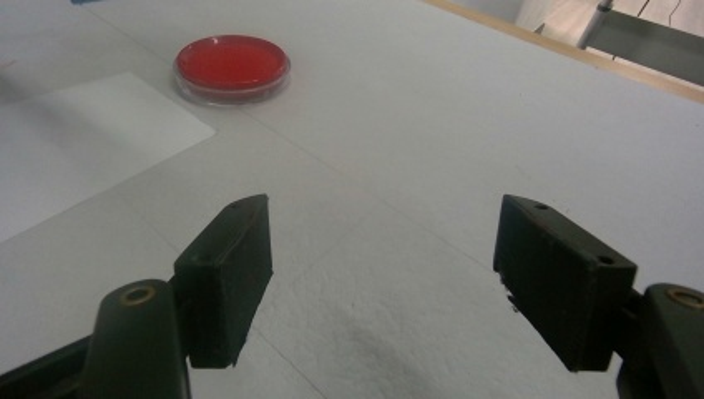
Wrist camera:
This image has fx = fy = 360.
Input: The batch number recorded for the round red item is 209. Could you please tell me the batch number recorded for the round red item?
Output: The batch number recorded for the round red item is 209.
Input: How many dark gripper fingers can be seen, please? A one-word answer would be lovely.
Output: Two
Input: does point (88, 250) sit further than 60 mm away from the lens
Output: Yes
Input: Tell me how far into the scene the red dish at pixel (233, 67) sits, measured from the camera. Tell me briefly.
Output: The camera is 250 mm from the red dish at pixel (233, 67).
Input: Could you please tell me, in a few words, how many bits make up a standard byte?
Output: Eight bits
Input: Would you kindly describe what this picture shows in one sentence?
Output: Two dark gripper fingers are held open above a pale table, with a round, clear-sided red dish and a white sheet further back.
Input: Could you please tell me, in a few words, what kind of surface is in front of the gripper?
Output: A pale, whitish tabletop
